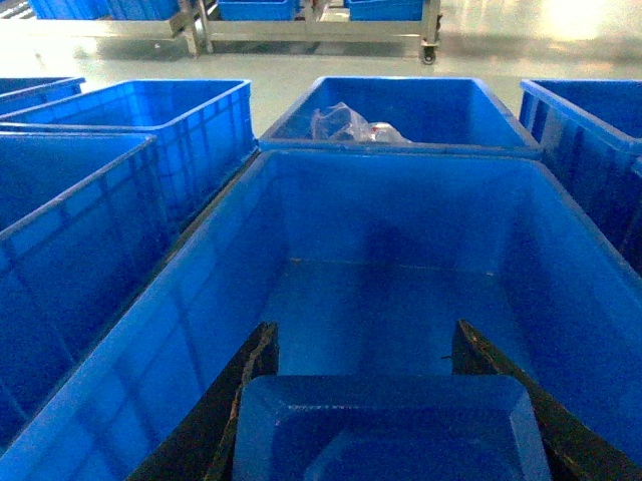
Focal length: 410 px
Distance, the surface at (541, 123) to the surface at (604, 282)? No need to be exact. 56 cm.
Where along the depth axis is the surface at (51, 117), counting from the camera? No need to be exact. 75 cm.
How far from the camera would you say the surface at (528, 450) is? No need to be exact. 6 cm.
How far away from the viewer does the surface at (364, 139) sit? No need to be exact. 70 cm.
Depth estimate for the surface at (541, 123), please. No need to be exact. 74 cm.
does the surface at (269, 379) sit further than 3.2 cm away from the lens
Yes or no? Yes.
